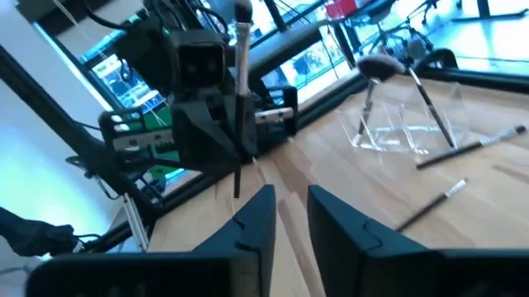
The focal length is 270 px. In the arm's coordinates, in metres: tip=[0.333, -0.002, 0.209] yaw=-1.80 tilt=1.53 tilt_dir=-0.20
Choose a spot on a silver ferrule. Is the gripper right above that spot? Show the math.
Silver ferrule: pixel (243, 27)
Where the gripper would land: below the image
Error right in the image ≈ 0.013 m
Error up in the image ≈ 0.055 m
Image right, in the arm's axes = (cos(yaw), sin(yaw)) = (cos(-1.80), sin(-1.80)) = (-0.227, -0.974)
Image up, in the arm's axes = (-sin(yaw), cos(yaw)) = (0.974, -0.227)
Move = error right · image right + error up · image up = 0.013 · (-0.227, -0.974) + 0.055 · (0.974, -0.227) = (0.051, -0.025) m
Target = tip + move = (0.333, -0.002) + (0.051, -0.025) = (0.384, -0.027) m
Distance to move = √(0.051² + (-0.025)²) = 0.057 m
Lined up (within 0.02 m)? 0.057 ≥ 0.02, so no
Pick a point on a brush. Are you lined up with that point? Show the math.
Brush: pixel (243, 45)
Where the gripper would land: below the image
Error right in the image ≈ 0.008 m
Error up in the image ≈ 0.055 m
Image right, in the arm's axes = (cos(yaw), sin(yaw)) = (cos(-1.80), sin(-1.80)) = (-0.227, -0.974)
Image up, in the arm's axes = (-sin(yaw), cos(yaw)) = (0.974, -0.227)
Move = error right · image right + error up · image up = 0.008 · (-0.227, -0.974) + 0.055 · (0.974, -0.227) = (0.052, -0.020) m
Target = tip + move = (0.333, -0.002) + (0.052, -0.020) = (0.385, -0.022) m
Distance to move = √(0.052² + (-0.020)²) = 0.056 m
Lined up (within 0.02 m)? 0.056 ≥ 0.02, so no
